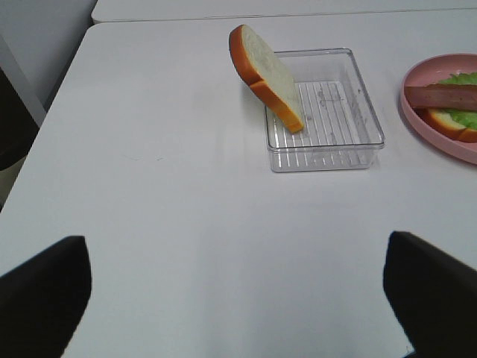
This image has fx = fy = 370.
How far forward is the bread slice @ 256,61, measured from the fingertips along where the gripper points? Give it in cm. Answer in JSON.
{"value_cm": 34.9}

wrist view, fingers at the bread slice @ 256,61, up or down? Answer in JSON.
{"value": "up"}

